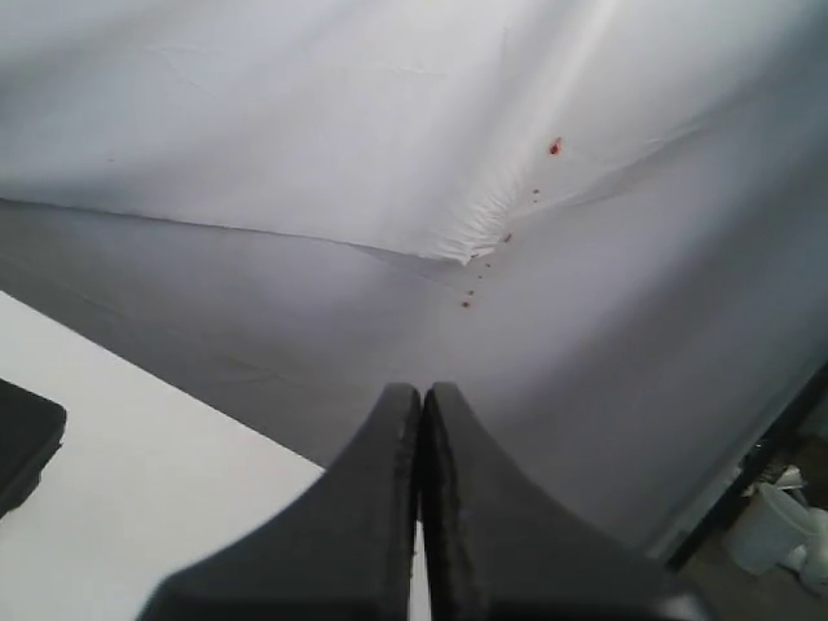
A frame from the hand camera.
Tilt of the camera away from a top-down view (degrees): 69
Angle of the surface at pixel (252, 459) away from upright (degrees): 90
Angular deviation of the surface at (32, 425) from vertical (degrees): 88
